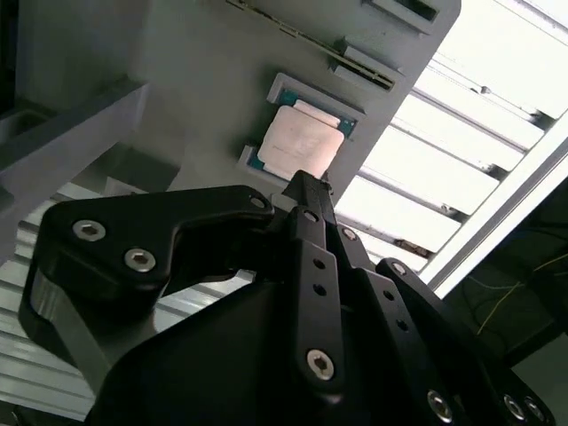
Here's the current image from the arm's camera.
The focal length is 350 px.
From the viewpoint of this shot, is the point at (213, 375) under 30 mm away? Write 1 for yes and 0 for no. 0
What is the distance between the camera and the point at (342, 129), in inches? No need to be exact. The point at (342, 129) sits about 8 in away.
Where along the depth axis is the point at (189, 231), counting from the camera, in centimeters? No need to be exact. The point at (189, 231) sits about 9 cm away.
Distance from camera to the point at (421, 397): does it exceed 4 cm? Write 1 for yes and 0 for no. 1
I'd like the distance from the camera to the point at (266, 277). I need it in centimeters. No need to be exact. Its depth is about 11 cm.
